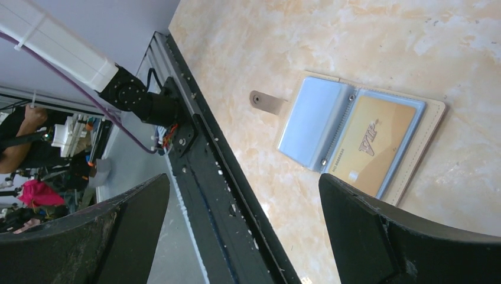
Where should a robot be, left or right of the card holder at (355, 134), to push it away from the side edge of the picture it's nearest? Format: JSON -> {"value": "right"}
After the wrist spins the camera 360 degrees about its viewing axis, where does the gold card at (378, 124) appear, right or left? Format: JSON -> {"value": "right"}
